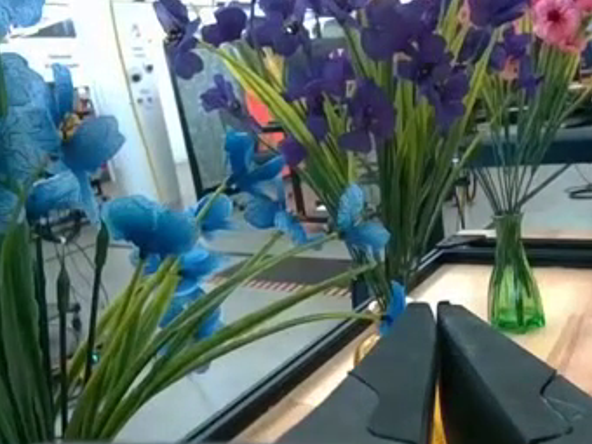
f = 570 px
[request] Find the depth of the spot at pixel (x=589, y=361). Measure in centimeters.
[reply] The depth is 48.4 cm.
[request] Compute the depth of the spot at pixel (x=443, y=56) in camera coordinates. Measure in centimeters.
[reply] It's about 24.9 cm away.
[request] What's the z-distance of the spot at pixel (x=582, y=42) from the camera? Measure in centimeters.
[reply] The spot at pixel (x=582, y=42) sits about 45.5 cm away.
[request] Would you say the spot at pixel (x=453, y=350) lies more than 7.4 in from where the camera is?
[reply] Nope.
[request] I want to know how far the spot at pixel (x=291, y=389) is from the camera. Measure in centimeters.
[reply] Estimated at 55.5 cm.
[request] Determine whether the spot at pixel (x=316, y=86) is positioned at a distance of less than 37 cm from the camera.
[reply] Yep.
